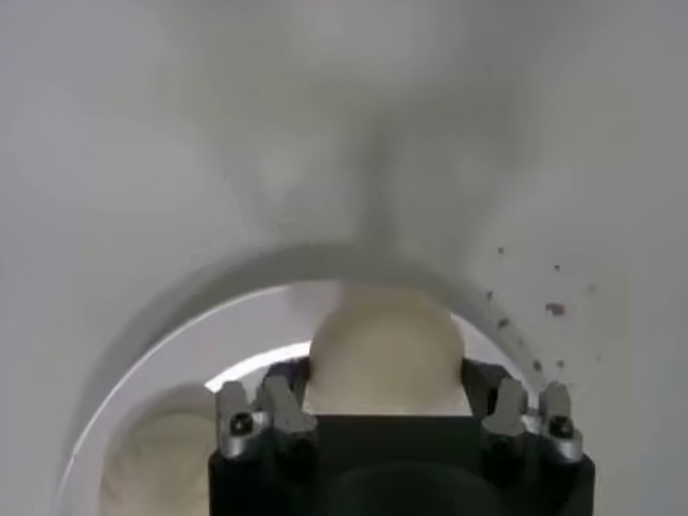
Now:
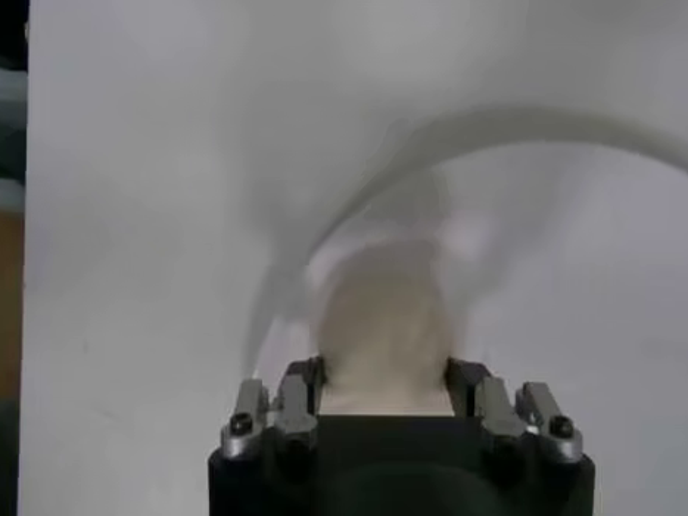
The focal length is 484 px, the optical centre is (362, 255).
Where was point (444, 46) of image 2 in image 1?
[240, 191]
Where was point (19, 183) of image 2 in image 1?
out of view
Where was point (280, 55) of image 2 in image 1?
[93, 200]
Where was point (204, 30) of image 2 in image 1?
[20, 179]
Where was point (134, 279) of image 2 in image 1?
out of view
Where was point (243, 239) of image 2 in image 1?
[60, 365]
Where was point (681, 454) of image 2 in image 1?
out of view
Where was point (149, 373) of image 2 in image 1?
out of view
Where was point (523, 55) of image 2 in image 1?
[309, 197]
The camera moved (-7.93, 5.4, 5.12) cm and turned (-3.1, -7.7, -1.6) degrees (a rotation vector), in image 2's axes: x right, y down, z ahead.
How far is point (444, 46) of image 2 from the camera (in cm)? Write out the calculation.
In image 1: (240, 191)
Lens distortion: small
Corrected for the turn = (240, 191) rotated by (3.1, 7.7, 1.6) degrees = (309, 164)
Shift in x = 309 - 444 = -135 px
Pixels from centre = 309 - 362 = -53 px
Depth = (focal length · move right - pixels from centre · move ahead) / shift = (484 · (-7.93) - (-53) · 5.12) / (-135) = (-3838.12 - (-271.36)) / (-135) = -3566.76 / (-135) = 26.4 cm
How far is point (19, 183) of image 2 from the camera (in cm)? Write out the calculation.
In image 1: out of view, so can't triangulate
Estimated depth ≈ 76.3 cm
